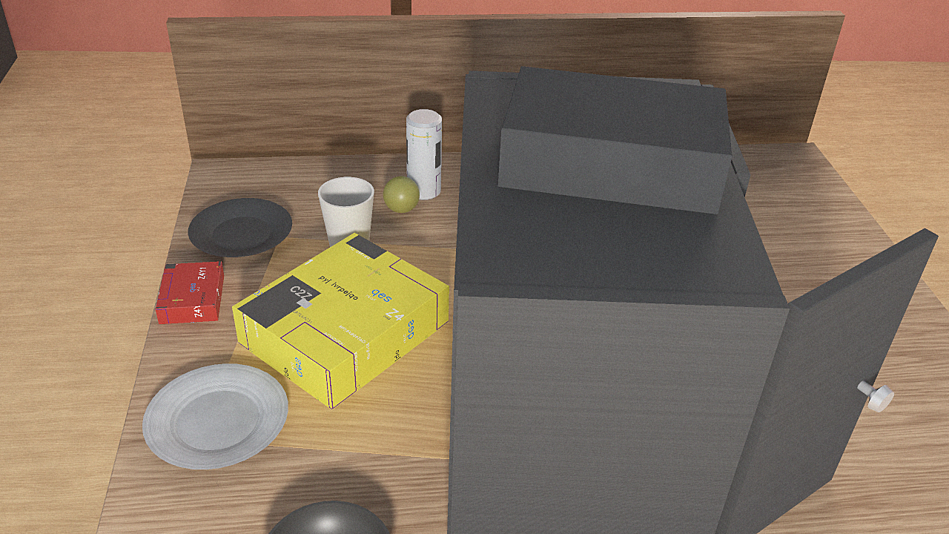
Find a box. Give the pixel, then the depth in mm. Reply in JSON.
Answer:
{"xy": [190, 293], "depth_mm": 1158}

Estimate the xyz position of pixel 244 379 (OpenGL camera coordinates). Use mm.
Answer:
(-273, -133, -1061)

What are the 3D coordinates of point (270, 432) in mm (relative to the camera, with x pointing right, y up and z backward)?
(-227, -183, -997)

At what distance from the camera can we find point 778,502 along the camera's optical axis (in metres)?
0.912

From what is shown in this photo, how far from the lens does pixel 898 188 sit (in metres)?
2.939

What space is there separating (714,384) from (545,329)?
0.155 meters

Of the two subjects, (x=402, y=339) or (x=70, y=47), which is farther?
(x=70, y=47)

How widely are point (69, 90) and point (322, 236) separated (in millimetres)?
2398

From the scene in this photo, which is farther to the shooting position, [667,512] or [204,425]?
[204,425]

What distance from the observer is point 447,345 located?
113.6cm

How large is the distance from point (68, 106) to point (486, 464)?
286.9 centimetres

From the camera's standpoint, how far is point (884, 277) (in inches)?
29.76

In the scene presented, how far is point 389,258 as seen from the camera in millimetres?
1171

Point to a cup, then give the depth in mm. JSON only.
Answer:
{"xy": [346, 216], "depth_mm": 1204}

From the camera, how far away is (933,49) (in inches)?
145.38

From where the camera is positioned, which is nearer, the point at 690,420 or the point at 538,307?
the point at 538,307

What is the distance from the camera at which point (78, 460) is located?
194.7cm

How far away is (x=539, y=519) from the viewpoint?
33.93 inches

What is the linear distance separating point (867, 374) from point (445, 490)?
0.441 m
